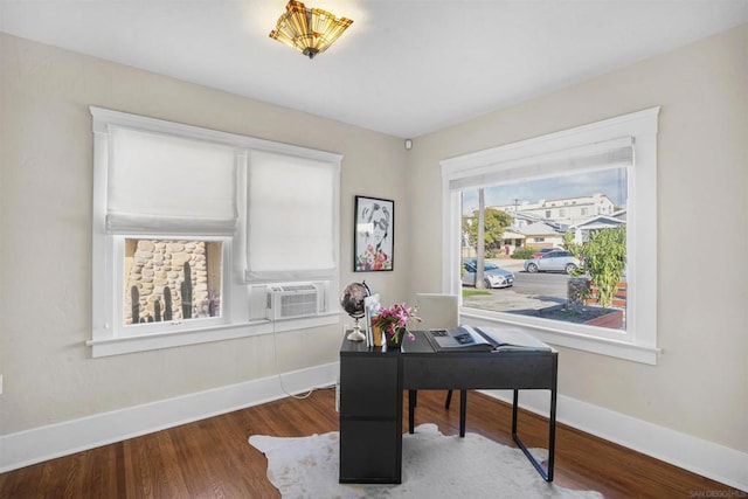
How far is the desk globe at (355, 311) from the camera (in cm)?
235.4
